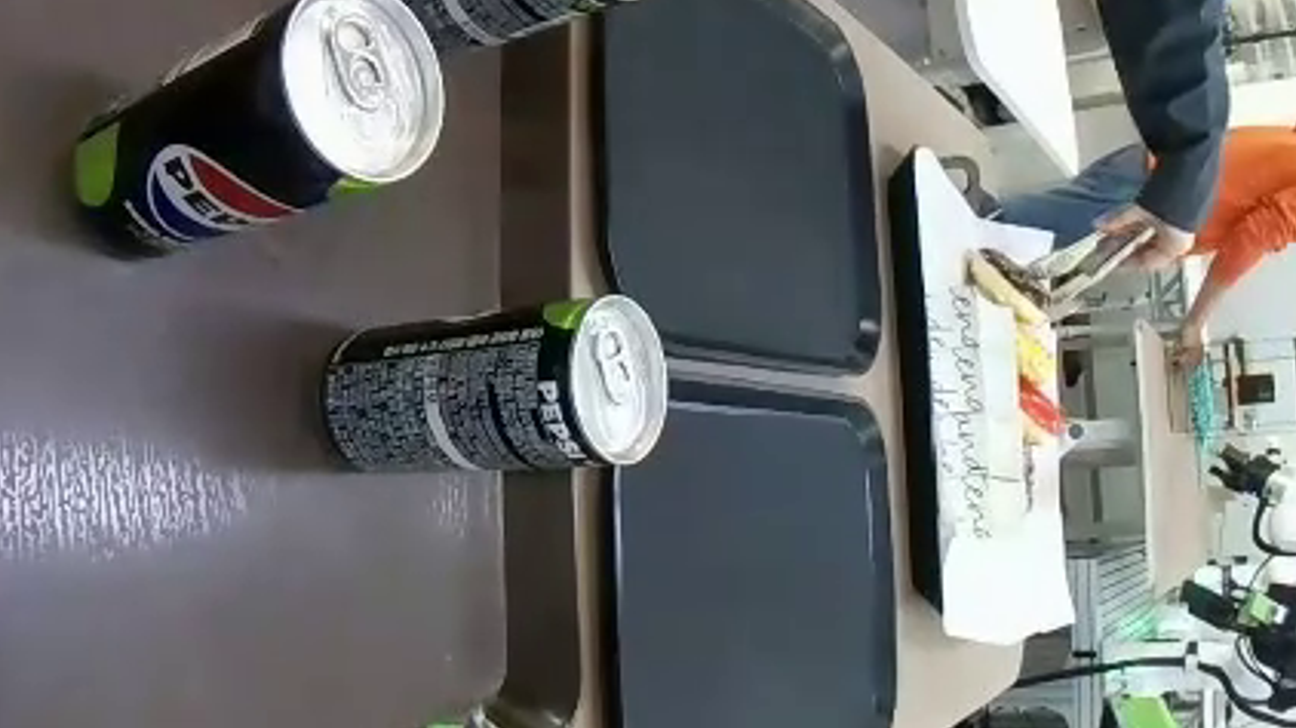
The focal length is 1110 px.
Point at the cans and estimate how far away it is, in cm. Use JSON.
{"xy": [502, 391], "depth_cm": 32.2}
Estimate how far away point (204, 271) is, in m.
0.326
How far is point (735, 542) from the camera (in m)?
0.626
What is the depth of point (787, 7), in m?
0.717
